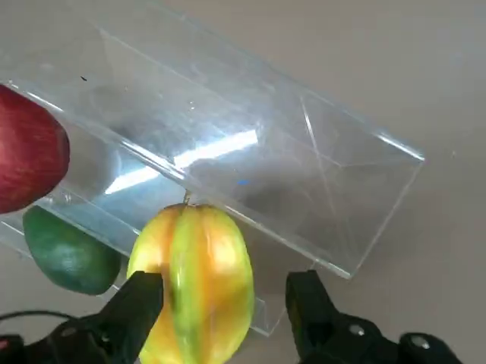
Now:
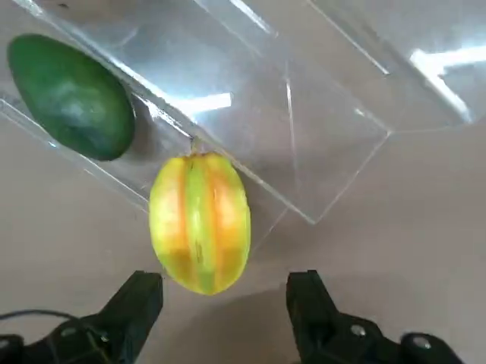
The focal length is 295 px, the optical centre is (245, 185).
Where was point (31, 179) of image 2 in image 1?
[55, 295]
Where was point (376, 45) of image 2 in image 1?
[324, 144]
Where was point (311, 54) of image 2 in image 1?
[266, 162]
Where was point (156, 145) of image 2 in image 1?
hidden
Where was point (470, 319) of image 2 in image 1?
out of view
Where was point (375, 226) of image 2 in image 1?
[356, 303]
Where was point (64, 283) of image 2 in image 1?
out of view
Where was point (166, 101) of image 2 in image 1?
hidden
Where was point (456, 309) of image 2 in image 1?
out of view
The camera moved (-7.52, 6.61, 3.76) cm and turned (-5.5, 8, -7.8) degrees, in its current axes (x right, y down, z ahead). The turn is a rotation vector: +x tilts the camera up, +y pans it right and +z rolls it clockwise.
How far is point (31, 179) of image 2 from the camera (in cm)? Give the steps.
In image 1: (55, 295)
Lens distortion: small
Without the rotation = (55, 295) rotated by (5.5, -8, 7.8) degrees = (-16, 243)
Parallax in y = 243 - 179 = 64 px
Pixels from centre = 243 - 185 = 58 px
Depth = (focal length × move down - pixels from centre × move ahead) / parallax = (295 × 6.61 - 58 × 3.76) / 64 = (1949.95 - 218.08) / 64 = 1731.87 / 64 = 27.1 cm
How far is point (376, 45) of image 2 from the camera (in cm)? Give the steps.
In image 1: (324, 144)
Lens distortion: small
Without the rotation = (324, 144) rotated by (5.5, -8, 7.8) degrees = (289, 125)
Parallax in x = 289 - 376 = -87 px
Pixels from centre = 289 - 245 = 44 px
Depth = (focal length × move right - pixels from centre × move ahead) / parallax = (295 × (-7.52) - 44 × 3.76) / (-87) = (-2218.4 - 165.44) / (-87) = -2383.84 / (-87) = 27.4 cm
